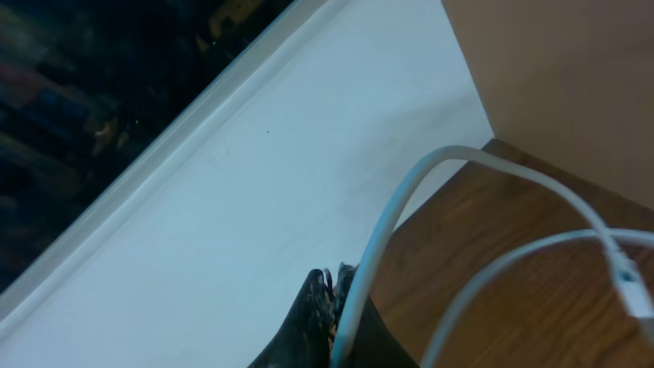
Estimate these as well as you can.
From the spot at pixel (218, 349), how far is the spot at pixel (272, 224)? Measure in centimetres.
approximately 25.3 centimetres
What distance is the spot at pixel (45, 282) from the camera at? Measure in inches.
approximately 15.9 inches
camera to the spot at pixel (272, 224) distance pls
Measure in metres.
approximately 0.487 metres
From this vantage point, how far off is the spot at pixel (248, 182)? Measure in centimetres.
approximately 44.1 centimetres
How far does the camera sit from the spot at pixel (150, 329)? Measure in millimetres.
approximately 484 millimetres
